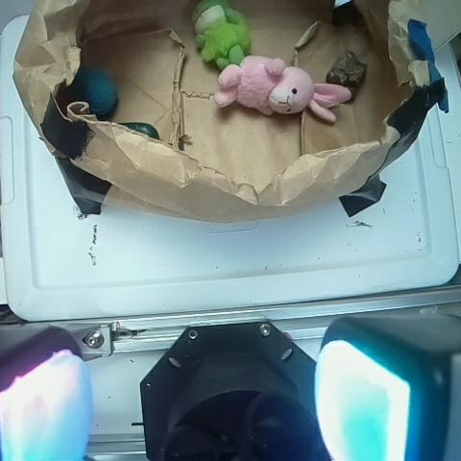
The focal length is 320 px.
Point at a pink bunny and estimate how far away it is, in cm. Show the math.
Pixel: (277, 87)
Endpoints: (279, 112), (287, 67)
Span in the image = sqrt((287 - 279)**2 + (112 - 67)**2) = 46 px
True span ~ 3.5 cm
Depth = focal length * true span / span in the image = 320 * 3.5 / 46 = 24.3 cm
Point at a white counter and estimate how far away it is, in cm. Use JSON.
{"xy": [217, 259], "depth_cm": 27.5}
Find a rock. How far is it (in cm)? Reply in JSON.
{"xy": [348, 68], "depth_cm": 25.6}
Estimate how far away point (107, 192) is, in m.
0.207
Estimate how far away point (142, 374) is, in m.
0.271
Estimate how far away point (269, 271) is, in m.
0.273
